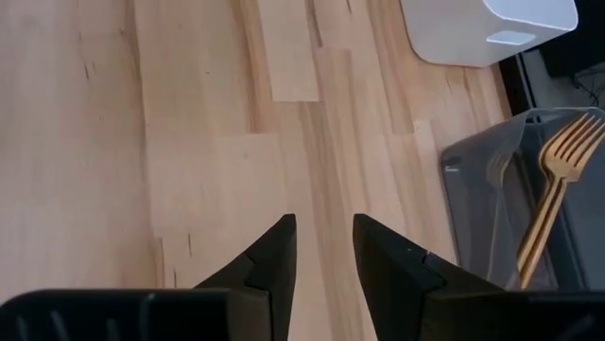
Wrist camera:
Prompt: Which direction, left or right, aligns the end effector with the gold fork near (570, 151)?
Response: right

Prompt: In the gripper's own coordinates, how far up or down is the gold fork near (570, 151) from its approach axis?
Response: down: 2.5cm

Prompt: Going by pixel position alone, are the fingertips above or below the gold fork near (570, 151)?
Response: below

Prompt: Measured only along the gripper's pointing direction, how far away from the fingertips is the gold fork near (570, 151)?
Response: 17.7cm

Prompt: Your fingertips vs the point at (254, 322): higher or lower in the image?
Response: higher

